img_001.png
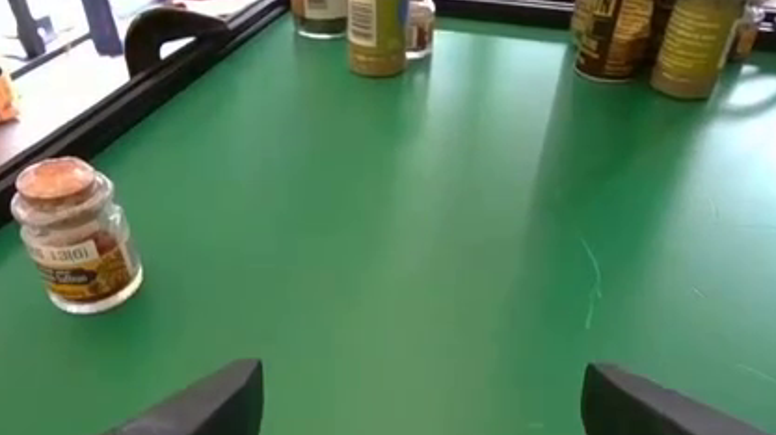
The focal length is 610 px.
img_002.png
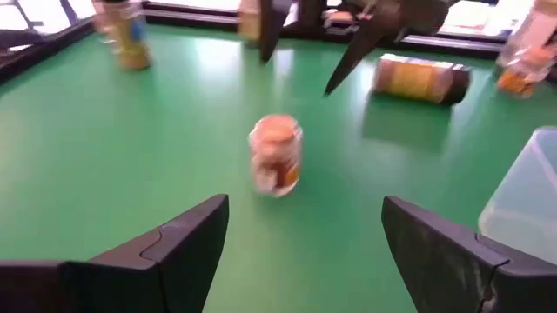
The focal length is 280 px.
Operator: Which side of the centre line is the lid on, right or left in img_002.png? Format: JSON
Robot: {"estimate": "right"}
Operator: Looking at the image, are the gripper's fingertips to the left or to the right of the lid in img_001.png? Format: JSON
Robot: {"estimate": "right"}
